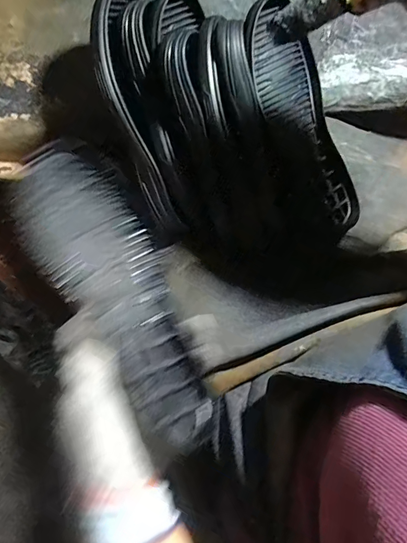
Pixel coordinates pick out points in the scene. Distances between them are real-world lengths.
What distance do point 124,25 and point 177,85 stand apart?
0.091m

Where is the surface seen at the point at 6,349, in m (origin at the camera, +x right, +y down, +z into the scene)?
(-0.415, 0.164, 0.861)

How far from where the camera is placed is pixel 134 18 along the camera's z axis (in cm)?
42.7

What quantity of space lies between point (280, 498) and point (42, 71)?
533 millimetres

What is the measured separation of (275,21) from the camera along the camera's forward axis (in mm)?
326

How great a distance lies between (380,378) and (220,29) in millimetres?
369

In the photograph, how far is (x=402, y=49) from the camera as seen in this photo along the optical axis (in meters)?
0.528

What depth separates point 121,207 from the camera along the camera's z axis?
1.218 ft

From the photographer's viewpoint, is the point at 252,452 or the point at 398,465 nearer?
the point at 398,465

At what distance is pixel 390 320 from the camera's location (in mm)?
330

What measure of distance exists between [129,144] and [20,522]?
852 mm

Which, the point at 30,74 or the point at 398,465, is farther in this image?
the point at 30,74

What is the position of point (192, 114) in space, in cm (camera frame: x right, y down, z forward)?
(-1.2, -16.5, 43.0)

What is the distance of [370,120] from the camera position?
1.854ft

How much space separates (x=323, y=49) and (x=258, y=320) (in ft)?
1.187

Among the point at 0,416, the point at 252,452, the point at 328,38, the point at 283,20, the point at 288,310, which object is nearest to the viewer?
the point at 283,20

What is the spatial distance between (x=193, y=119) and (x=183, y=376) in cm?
26.4

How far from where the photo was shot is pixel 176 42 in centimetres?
41.5

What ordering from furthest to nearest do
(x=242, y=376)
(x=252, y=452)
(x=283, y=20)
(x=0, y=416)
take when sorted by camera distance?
1. (x=0, y=416)
2. (x=242, y=376)
3. (x=252, y=452)
4. (x=283, y=20)

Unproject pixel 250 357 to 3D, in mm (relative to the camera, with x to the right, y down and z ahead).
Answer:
(48, 89, 427)

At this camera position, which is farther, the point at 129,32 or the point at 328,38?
the point at 328,38

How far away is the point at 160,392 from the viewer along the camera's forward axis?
0.320m

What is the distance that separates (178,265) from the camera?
486 mm
